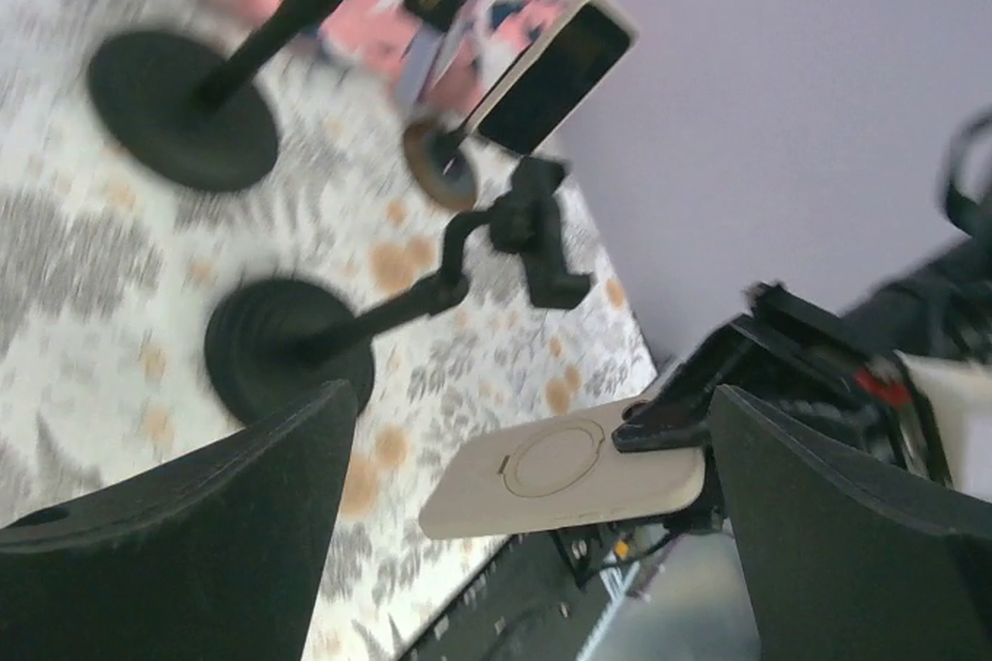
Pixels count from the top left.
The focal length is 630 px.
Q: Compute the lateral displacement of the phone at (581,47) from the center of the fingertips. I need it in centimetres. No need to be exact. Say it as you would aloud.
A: Three centimetres to the right.
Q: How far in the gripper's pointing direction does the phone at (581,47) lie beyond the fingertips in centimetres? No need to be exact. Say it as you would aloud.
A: Forty centimetres.
